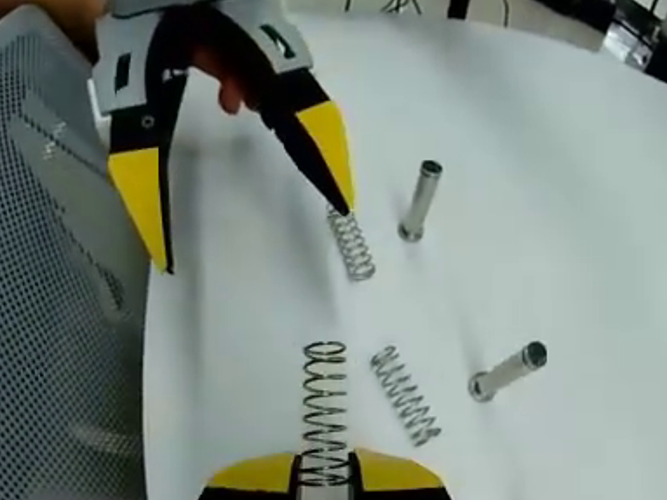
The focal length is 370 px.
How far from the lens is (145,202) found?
121mm

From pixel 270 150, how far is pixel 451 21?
1.358ft

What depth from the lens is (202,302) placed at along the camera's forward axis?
202 mm

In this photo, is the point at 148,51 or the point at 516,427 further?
the point at 516,427

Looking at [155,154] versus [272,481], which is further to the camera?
[155,154]

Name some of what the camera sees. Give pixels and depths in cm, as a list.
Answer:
- spring (326, 398): 17.1 cm

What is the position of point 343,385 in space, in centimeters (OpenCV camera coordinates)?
(0.6, 6.7, 17.5)

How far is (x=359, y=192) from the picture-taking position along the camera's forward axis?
0.250 metres

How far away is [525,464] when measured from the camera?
0.150 m

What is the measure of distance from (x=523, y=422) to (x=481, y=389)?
3.4 cm

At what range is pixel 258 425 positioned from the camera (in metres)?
0.163

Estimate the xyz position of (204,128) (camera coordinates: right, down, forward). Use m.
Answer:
(-0.110, -0.109, 0.297)

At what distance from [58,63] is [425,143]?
0.915ft

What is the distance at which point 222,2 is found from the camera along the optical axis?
142 mm

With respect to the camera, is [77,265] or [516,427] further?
[77,265]

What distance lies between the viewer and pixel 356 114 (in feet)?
0.996

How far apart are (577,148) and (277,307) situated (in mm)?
331

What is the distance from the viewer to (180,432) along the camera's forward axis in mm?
160
